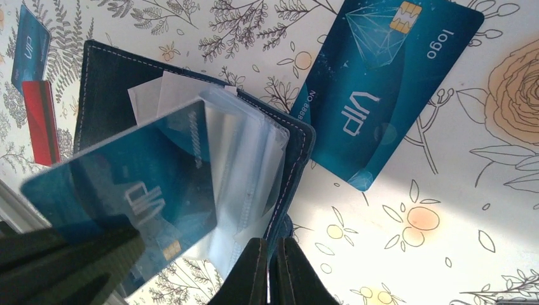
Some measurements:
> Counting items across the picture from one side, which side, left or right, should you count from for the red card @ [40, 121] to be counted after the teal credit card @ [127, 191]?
right
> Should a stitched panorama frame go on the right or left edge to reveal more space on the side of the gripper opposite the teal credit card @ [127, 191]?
right
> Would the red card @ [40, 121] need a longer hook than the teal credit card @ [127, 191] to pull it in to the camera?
yes
